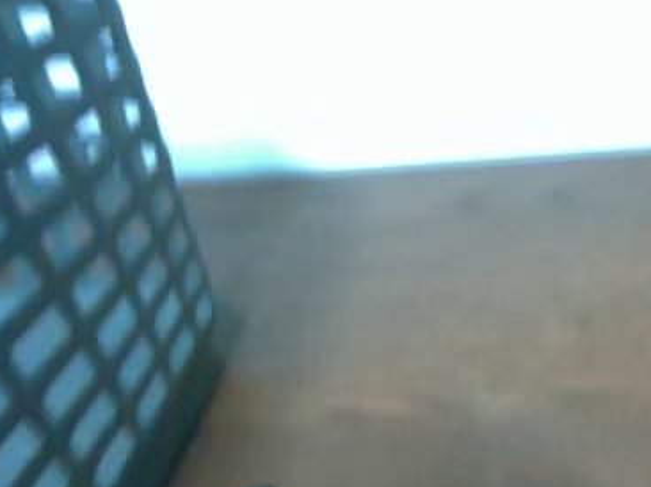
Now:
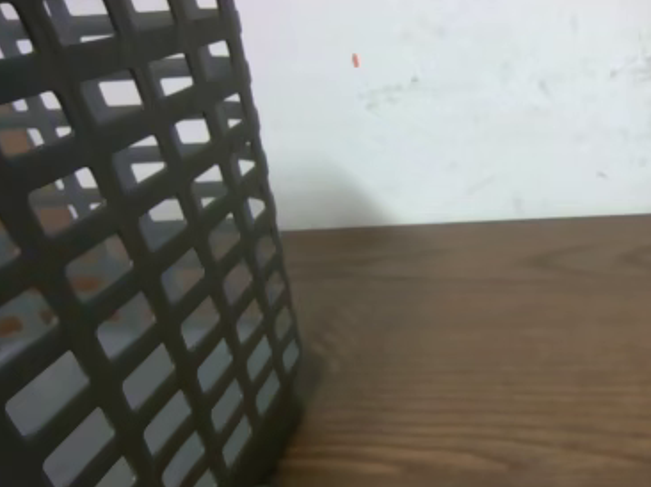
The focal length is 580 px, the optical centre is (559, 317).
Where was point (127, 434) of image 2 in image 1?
[22, 402]
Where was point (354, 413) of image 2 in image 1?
[278, 366]
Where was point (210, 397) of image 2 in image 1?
[116, 357]
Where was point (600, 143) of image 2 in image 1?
[520, 81]
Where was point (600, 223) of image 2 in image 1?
[524, 164]
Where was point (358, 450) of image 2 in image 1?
[283, 402]
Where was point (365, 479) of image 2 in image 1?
[292, 429]
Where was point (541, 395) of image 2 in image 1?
[467, 338]
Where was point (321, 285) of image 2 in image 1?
[234, 237]
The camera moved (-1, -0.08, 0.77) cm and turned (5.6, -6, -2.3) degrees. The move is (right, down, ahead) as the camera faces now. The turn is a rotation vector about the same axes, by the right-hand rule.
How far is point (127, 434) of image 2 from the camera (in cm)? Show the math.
Same point in image 1: (22, 402)
Lens distortion: too large to triangulate
Estimated depth ≈ 19.3 cm
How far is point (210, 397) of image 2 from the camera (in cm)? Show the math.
Same point in image 1: (116, 357)
Lens distortion: too large to triangulate
Estimated depth ≈ 24.3 cm
